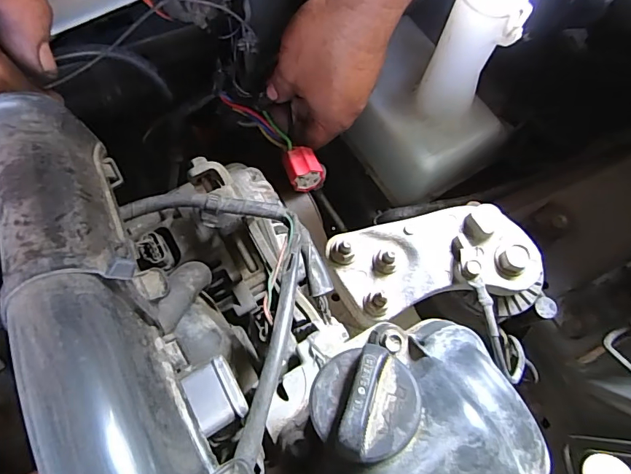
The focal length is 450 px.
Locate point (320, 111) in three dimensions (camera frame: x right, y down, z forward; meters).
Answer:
(0.004, -0.097, 0.354)

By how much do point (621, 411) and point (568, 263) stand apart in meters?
0.12

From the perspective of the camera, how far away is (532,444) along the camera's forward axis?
22.0cm

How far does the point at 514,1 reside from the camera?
0.29 metres

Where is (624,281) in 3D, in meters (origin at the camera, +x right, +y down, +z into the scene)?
(0.243, 0.035, 0.358)

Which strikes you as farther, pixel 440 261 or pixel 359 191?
pixel 359 191

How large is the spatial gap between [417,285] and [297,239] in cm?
9.8

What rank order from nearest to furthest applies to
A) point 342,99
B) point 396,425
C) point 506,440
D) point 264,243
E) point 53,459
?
point 53,459 < point 396,425 < point 506,440 < point 264,243 < point 342,99

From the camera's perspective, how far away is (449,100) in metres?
0.38

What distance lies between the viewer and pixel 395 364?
20.4 cm

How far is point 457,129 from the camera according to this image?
403mm

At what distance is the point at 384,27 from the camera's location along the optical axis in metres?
0.32

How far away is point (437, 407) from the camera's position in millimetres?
216

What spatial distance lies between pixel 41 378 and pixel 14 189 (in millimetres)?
83

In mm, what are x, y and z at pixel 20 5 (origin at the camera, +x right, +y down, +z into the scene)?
(-135, -106, 208)

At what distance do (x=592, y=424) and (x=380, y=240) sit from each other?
0.26 meters

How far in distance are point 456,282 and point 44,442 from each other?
25.3 centimetres

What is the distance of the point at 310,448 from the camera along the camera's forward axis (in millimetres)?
233

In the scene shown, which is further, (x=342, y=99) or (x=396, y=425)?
(x=342, y=99)

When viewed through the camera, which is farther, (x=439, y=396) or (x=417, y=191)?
(x=417, y=191)

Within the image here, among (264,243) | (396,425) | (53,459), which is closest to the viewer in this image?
(53,459)

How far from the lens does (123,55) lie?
17.66 inches

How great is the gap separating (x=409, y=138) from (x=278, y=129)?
0.373 feet
